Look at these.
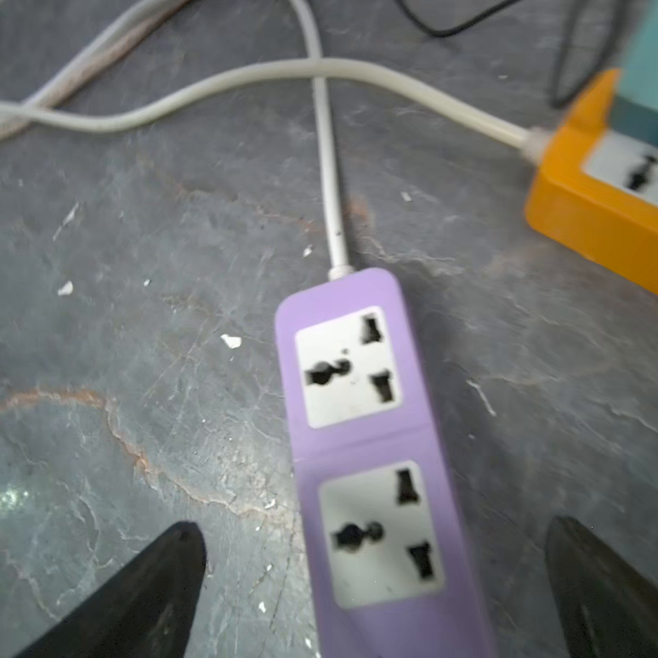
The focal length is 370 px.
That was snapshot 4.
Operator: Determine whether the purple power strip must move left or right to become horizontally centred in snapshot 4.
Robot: left
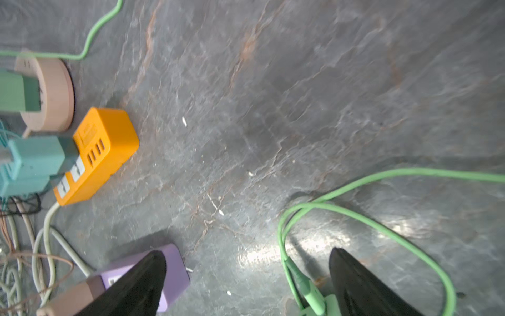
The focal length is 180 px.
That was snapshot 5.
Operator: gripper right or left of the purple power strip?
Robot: right
